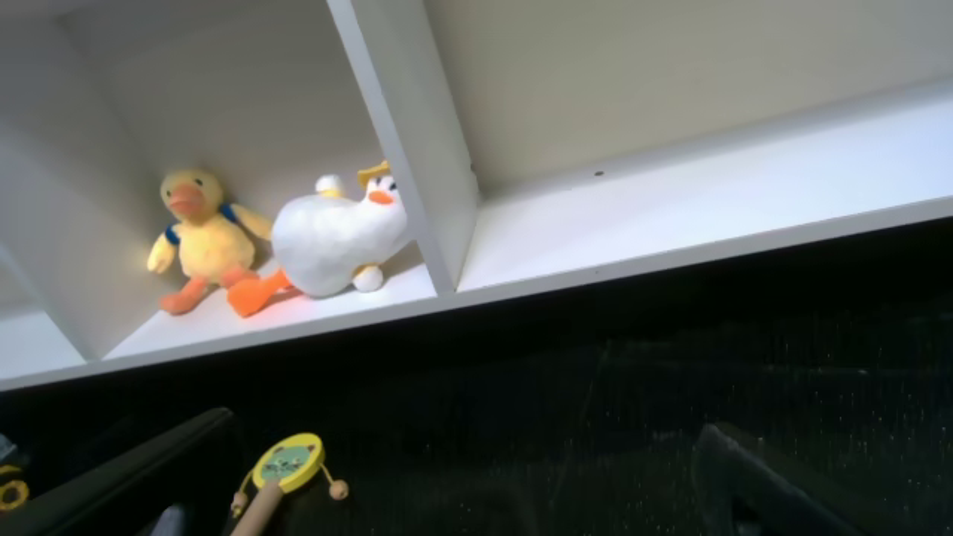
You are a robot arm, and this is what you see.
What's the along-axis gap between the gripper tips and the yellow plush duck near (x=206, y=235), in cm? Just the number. 33.0
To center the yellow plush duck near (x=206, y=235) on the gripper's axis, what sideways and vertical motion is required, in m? left 0.252; down 0.108
